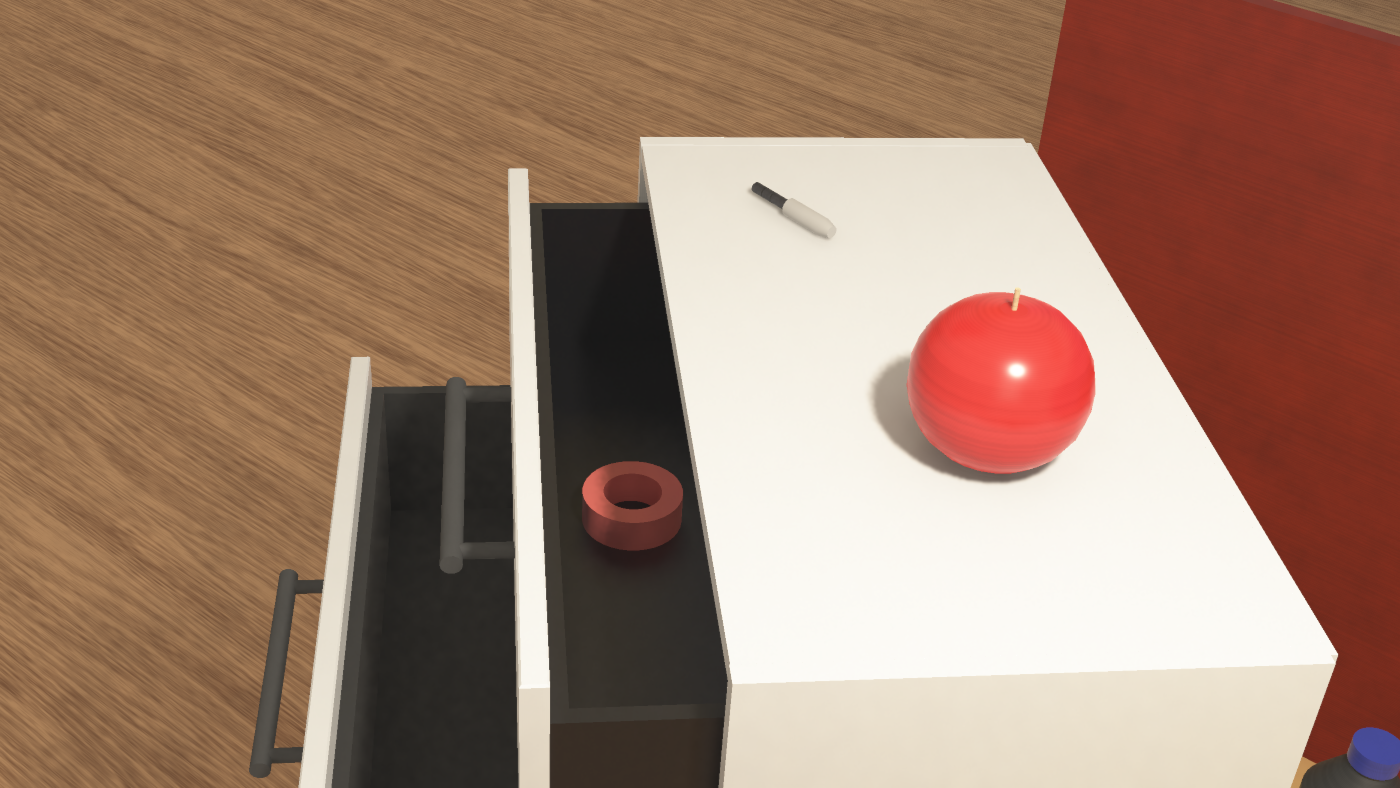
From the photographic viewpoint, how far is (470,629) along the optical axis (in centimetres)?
103.7

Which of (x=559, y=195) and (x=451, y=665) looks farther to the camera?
(x=559, y=195)

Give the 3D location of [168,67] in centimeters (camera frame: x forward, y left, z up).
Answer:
(387.5, 123.0, 75.6)

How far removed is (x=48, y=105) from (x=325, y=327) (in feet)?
3.75

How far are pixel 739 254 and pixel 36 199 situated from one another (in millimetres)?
2779

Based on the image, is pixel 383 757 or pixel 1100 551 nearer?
pixel 1100 551

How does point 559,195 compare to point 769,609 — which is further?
point 559,195

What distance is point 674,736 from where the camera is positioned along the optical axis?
67.2cm

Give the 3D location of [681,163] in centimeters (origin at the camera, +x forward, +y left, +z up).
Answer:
(99.5, 1.1, 13.7)

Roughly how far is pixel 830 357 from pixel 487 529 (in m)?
0.37

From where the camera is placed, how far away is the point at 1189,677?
2.158ft

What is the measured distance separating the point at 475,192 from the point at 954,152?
8.246 ft

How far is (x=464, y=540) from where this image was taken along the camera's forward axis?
1108 mm

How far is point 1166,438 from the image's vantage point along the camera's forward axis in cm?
78.6

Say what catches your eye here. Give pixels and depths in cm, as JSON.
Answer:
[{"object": "plug", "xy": [797, 211], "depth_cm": 93.4}]

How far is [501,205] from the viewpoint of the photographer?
3.41 metres

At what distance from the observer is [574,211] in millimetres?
1016

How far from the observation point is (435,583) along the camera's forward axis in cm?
107.1
